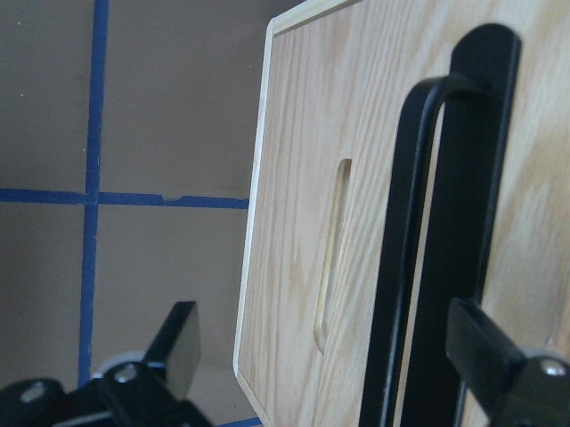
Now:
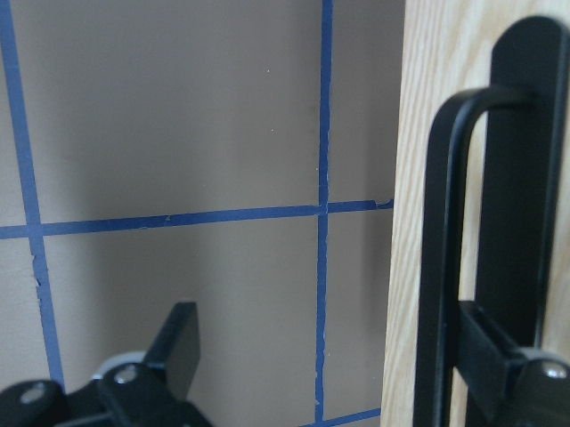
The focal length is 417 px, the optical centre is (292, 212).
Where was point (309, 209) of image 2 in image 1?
[72, 197]
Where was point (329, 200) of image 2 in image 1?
[101, 189]
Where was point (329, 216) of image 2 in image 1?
[99, 208]
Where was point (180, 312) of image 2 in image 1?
on the gripper
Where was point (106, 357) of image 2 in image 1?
out of view
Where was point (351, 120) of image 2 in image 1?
[132, 99]
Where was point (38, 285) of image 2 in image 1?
out of view
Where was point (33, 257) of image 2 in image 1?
out of view
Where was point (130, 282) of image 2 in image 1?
out of view
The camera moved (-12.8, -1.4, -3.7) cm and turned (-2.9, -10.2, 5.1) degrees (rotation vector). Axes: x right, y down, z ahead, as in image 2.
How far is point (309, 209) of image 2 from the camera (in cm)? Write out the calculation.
Match in image 1: (72, 197)
Lens distortion: small
With the camera's turn undone = (72, 197) rotated by (2.9, 10.2, -5.1) degrees = (158, 193)
Parallax in x = 158 - 309 = -151 px
Pixels from centre = 158 - 292 = -134 px
Depth = (focal length * move right - pixels from centre * move ahead) / parallax = (417 * (-12.8) - (-134) * (-3.7)) / (-151) = (-5337.6 - 495.8) / (-151) = -5833.4 / (-151) = 38.6 cm
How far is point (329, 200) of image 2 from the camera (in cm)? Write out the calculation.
Match in image 1: (101, 189)
Lens distortion: small
With the camera's turn undone = (101, 189) rotated by (2.9, 10.2, -5.1) degrees = (182, 183)
Parallax in x = 182 - 329 = -147 px
Pixels from centre = 182 - 292 = -110 px
Depth = (focal length * move right - pixels from centre * move ahead) / parallax = (417 * (-12.8) - (-110) * (-3.7)) / (-147) = (-5337.6 - 407) / (-147) = -5744.6 / (-147) = 39.1 cm
